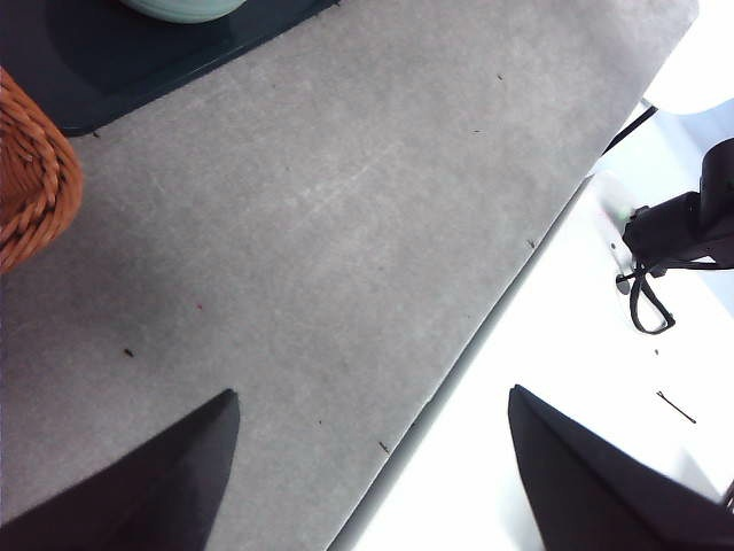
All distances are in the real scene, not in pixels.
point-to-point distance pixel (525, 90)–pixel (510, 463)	337 mm
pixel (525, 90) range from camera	496 mm
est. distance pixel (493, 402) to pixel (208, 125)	271 mm
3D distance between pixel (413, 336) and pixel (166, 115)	211 mm
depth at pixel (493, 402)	379 mm
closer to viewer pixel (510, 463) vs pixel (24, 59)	pixel (24, 59)
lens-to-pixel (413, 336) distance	360 mm
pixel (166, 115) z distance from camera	315 mm
